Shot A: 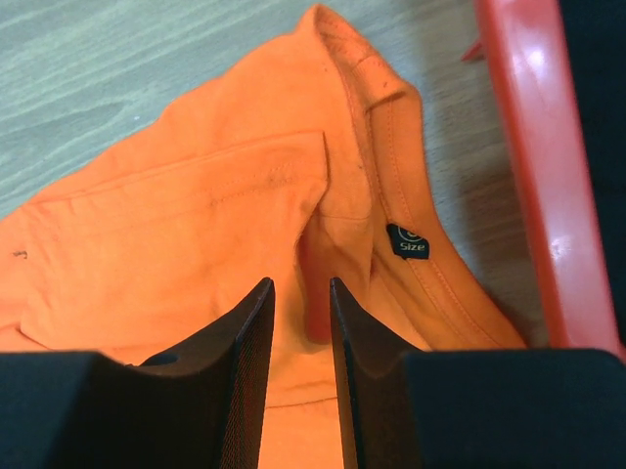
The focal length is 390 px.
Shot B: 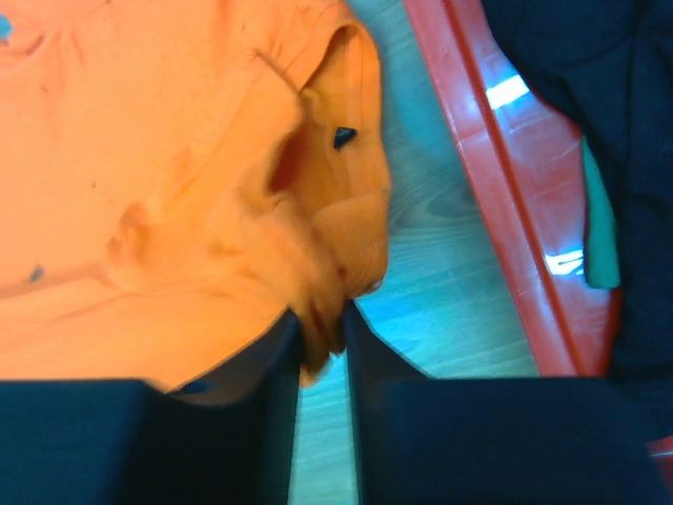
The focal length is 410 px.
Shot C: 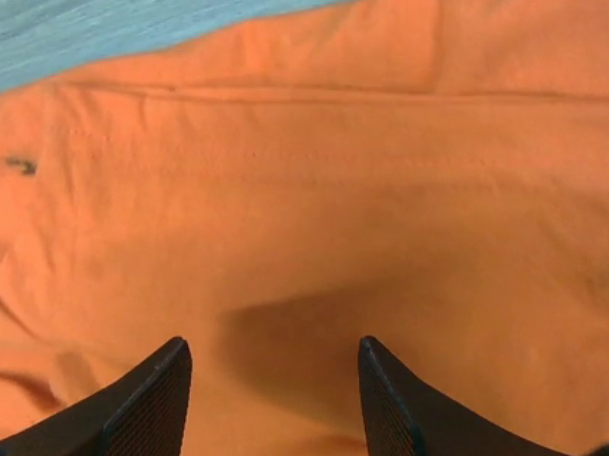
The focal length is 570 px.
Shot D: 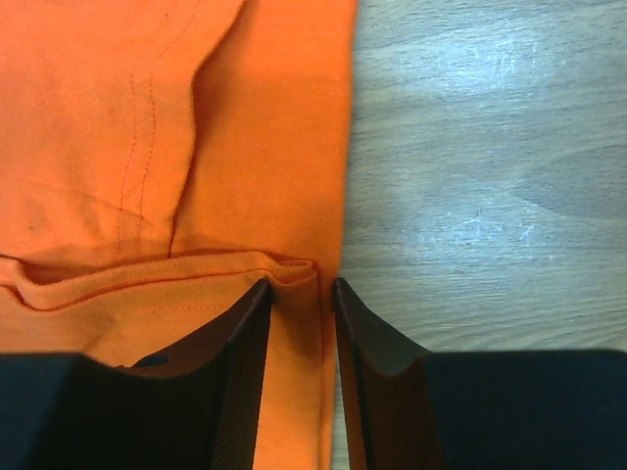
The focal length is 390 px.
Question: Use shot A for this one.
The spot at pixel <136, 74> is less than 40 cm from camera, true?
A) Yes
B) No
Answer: A) Yes

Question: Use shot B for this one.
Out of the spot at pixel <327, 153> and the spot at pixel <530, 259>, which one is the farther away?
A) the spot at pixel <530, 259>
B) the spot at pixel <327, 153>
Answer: B) the spot at pixel <327, 153>

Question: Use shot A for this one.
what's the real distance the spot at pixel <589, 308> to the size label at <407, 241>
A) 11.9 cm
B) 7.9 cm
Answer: B) 7.9 cm

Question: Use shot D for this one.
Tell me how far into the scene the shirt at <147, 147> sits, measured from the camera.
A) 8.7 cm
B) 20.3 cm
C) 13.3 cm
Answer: C) 13.3 cm

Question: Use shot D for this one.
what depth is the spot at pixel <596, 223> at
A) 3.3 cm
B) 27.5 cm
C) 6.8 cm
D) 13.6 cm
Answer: D) 13.6 cm

